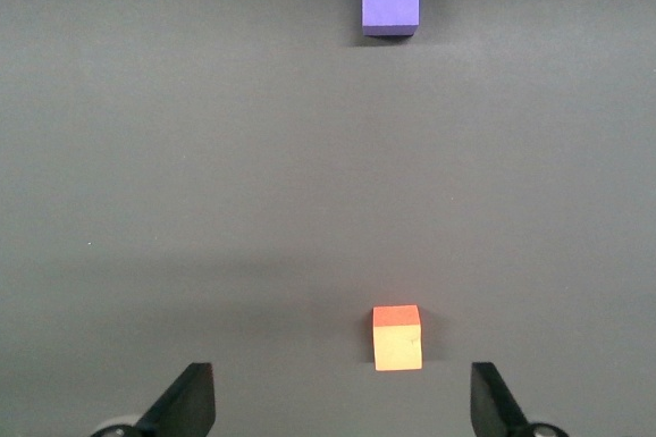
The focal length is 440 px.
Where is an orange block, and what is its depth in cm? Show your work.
Position in the image: (396, 324)
Endpoints: (395, 307), (398, 369)
Apparent size = sqrt((398 - 395)**2 + (369 - 307)**2) = 62 px
Real size ~ 8.1 cm
Distance from the camera = focal length * real size / apparent size = 440 * 8.1 / 62 = 57.5 cm
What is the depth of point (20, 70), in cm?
55.5
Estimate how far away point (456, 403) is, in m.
0.641
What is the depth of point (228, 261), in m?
0.603
